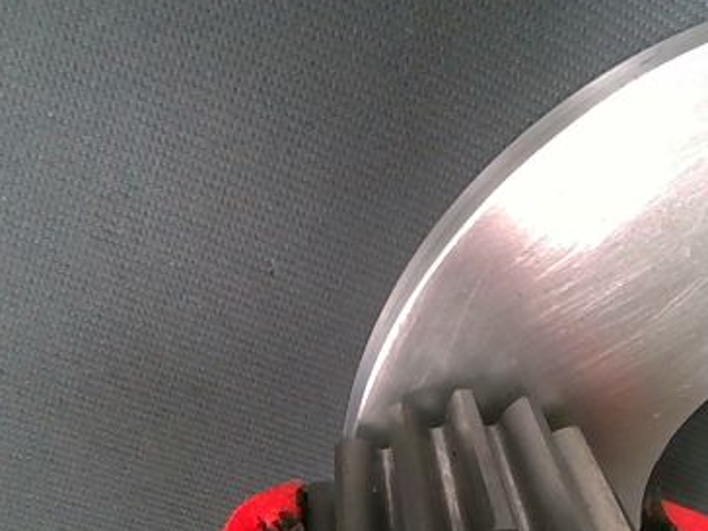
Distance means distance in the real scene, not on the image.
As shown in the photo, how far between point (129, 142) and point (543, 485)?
0.06 meters

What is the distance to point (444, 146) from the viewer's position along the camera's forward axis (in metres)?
0.09

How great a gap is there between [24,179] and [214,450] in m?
0.04

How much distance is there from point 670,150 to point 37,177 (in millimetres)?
73

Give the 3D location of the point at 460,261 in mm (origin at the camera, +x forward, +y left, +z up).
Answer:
(92, -13, 0)

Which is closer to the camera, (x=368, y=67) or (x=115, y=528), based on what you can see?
(x=368, y=67)

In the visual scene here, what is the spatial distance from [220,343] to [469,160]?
40mm

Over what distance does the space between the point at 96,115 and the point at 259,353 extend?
35mm

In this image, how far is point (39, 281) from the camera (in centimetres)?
9.6

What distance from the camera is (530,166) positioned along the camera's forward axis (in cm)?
8.9

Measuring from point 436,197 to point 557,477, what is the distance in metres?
0.04

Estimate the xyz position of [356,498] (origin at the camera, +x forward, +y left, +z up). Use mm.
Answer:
(85, 0, -27)

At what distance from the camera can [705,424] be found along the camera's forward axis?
4.52 inches

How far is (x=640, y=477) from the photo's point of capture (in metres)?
0.10

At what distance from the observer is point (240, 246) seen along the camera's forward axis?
0.312ft

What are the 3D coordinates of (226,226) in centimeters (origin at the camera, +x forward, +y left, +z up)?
(9.4, 1.5, 0.5)

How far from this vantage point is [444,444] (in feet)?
0.30

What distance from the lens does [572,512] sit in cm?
7.6

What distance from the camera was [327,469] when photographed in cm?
10.9

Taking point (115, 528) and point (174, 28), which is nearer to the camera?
point (174, 28)
